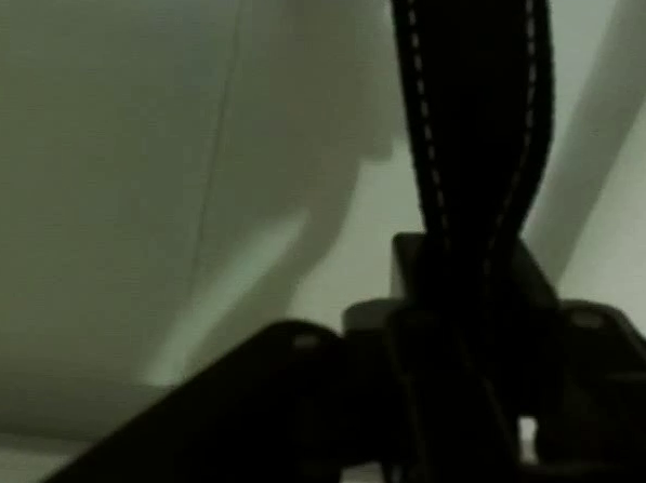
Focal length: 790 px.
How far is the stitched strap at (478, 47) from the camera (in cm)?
13.5
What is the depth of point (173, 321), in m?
0.216
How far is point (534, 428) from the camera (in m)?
0.134
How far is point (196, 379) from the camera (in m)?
0.110
